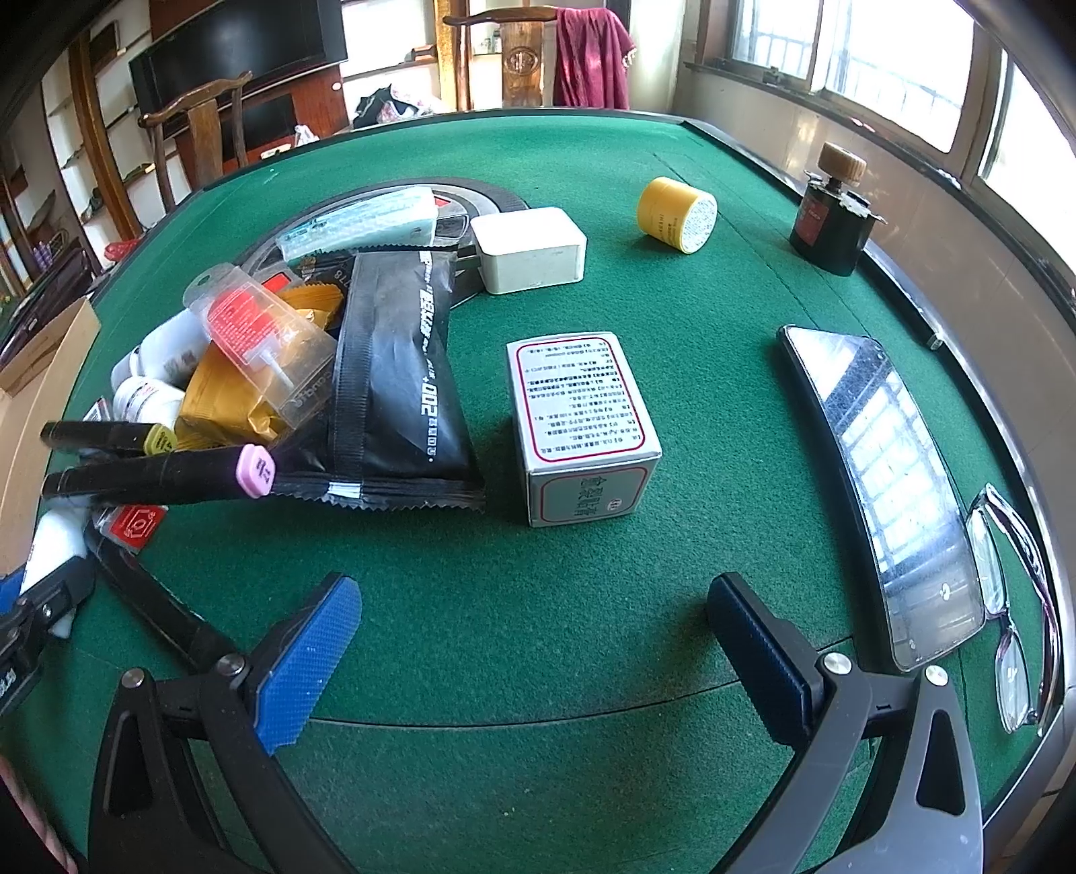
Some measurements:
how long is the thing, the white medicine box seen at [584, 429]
0.056 metres.
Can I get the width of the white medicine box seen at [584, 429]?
0.035 metres.
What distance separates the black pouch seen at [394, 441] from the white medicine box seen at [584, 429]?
0.053 metres.
